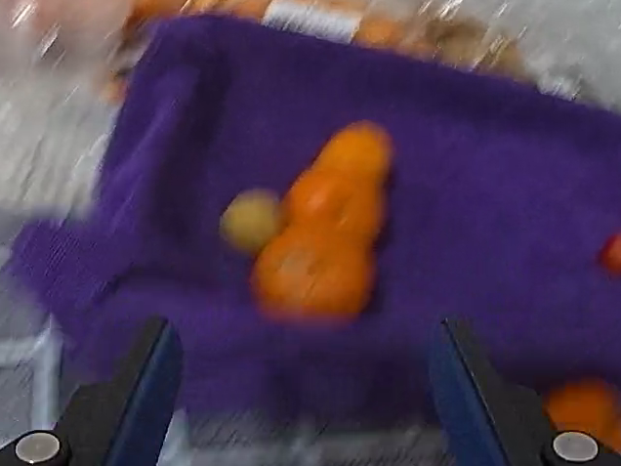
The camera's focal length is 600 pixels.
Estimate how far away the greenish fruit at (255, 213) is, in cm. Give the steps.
Physical size ≈ 2.6 cm
Opposite edges: (229, 244), (273, 195)
Size in pixels = sqrt((273 - 229)^2 + (244 - 195)^2) = 66 px
Distance from the camera = focal length * physical size / size in pixels = 600 * 2.6 / 66 = 23.6 cm
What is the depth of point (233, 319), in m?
0.177
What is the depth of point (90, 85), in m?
0.273
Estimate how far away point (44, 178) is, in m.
0.252
